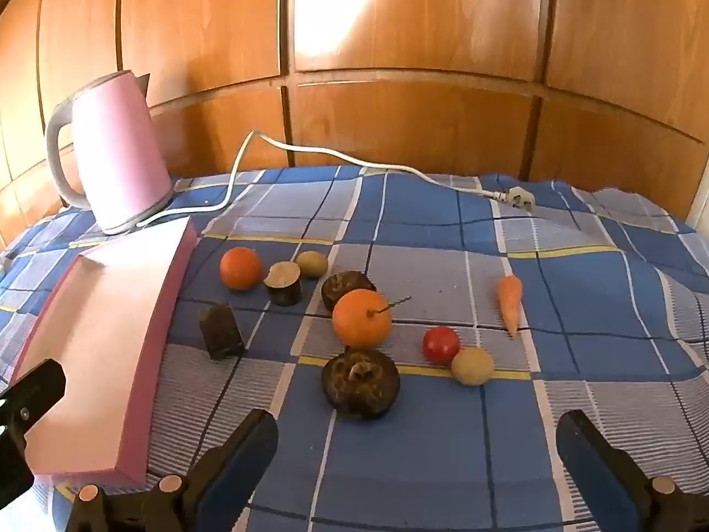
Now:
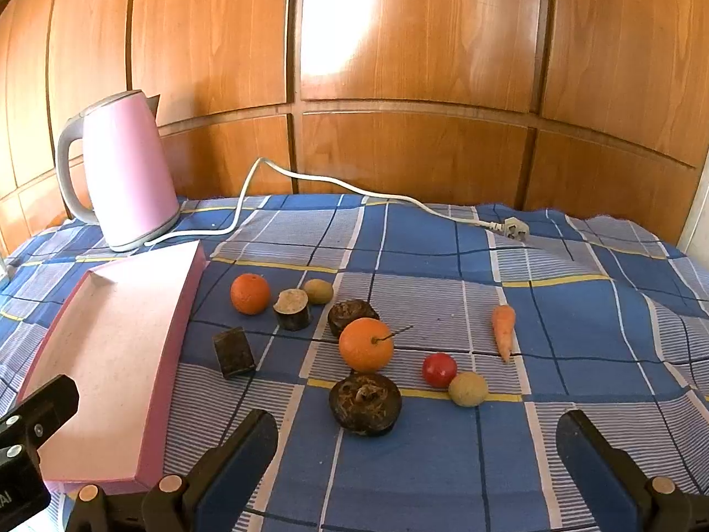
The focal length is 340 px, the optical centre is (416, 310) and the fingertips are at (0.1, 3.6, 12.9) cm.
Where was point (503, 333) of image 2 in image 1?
[510, 306]
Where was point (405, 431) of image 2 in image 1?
[404, 412]
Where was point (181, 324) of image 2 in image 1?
[169, 303]
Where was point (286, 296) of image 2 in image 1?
[277, 269]
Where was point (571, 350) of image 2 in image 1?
[581, 325]
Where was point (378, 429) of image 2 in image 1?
[374, 411]
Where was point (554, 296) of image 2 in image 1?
[562, 268]
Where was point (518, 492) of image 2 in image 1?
[527, 480]
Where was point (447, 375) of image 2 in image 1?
[449, 351]
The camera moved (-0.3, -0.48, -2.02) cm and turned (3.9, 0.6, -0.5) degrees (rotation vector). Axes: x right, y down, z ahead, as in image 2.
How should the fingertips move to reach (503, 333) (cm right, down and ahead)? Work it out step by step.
Same point in image 1: (510, 306)
Lens distortion: small
With the camera's turn undone = (510, 306) rotated by (-3.9, -0.6, 0.5) degrees = (506, 330)
Disparity in x = 506 - 503 = 3 px, too small to triangulate
Depth by eye ≈ 28.9 cm
Right of the camera ≈ 7.6 cm
Down from the camera ≈ 2.0 cm
Offset = (right, down, depth) - fingertips = (7.6, 2.0, 28.9) - (0.1, 3.6, 12.9) = (7.5, -1.6, 16.0) cm
Is that point where the fingertips would close? no
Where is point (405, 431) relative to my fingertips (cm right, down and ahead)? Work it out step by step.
Same point in image 1: (404, 412)
Lens distortion: small
With the camera's turn undone = (404, 412) rotated by (-3.9, -0.6, 0.5) degrees = (399, 438)
Disparity in y = 438 - 431 = 7 px, too small to triangulate
Depth by eye ≈ 21.7 cm
Right of the camera ≈ -0.7 cm
Down from the camera ≈ 8.0 cm
Offset = (right, down, depth) - fingertips = (-0.7, 8.0, 21.7) - (0.1, 3.6, 12.9) = (-0.8, 4.4, 8.8) cm
Is that point where the fingertips would close? no
